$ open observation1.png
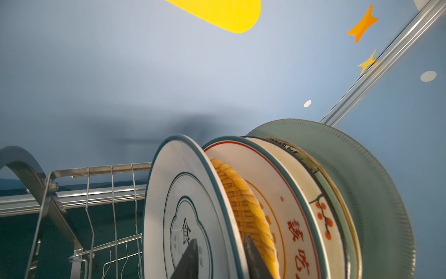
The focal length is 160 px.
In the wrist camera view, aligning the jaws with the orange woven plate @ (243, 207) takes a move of 1.9 centimeters right and 0.1 centimeters up.
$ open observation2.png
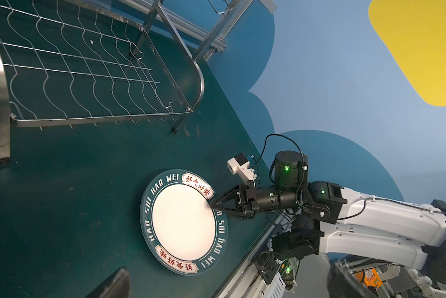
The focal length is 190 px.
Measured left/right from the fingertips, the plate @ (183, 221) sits 8.5 centimeters left.
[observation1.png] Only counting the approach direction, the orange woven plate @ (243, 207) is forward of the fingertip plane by 2.6 centimeters.
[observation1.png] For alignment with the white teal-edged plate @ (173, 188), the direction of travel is left.
